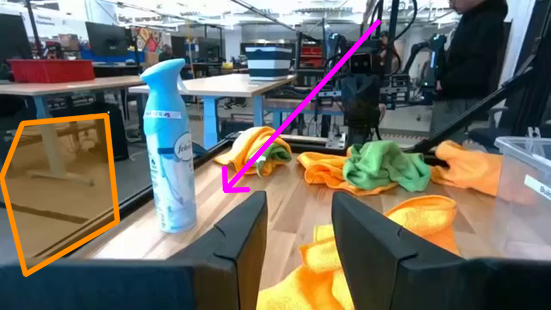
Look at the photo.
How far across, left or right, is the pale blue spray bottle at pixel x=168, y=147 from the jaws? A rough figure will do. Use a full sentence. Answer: The lateral shift required before the jaws line up with the pale blue spray bottle at pixel x=168, y=147 is 15 centimetres to the left.
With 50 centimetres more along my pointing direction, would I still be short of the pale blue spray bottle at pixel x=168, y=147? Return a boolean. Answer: false
